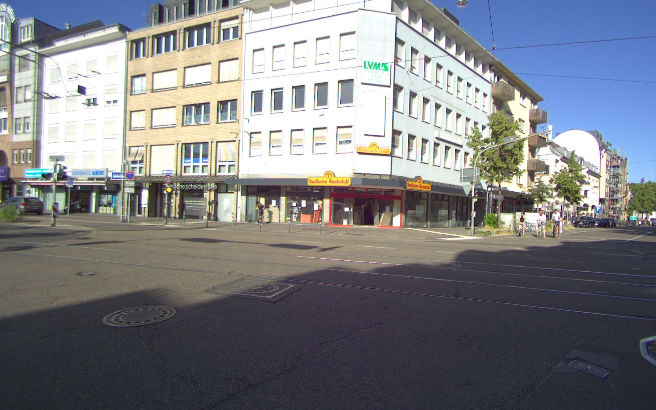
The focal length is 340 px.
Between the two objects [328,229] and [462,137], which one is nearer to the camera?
[328,229]

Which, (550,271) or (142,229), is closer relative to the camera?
(550,271)

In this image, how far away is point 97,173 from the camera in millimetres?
32574

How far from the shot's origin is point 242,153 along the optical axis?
85.1ft

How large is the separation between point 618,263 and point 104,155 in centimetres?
3818

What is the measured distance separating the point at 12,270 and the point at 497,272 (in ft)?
32.0

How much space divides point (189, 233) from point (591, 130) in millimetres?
94611

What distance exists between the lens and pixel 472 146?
2696cm

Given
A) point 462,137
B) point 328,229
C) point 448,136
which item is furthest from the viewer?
point 462,137

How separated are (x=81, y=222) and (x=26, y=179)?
2713 cm

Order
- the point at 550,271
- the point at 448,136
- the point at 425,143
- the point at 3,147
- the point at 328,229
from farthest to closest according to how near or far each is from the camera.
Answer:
the point at 3,147
the point at 448,136
the point at 425,143
the point at 328,229
the point at 550,271

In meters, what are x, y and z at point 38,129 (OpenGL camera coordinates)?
(-31.41, 8.06, -36.24)

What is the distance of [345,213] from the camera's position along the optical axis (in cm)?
2726

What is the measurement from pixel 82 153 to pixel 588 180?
88092mm

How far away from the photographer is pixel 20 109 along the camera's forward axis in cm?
3677

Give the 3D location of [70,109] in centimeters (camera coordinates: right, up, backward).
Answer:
(-2647, 962, -3425)

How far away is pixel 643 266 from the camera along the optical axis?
30.5 ft

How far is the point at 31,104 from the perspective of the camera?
35879 millimetres

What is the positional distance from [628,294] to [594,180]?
291 ft

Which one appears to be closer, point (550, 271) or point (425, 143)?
point (550, 271)

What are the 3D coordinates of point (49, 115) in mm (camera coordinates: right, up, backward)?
(-29702, 9344, -35548)

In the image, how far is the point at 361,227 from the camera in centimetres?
2104

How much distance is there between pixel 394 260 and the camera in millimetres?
8872
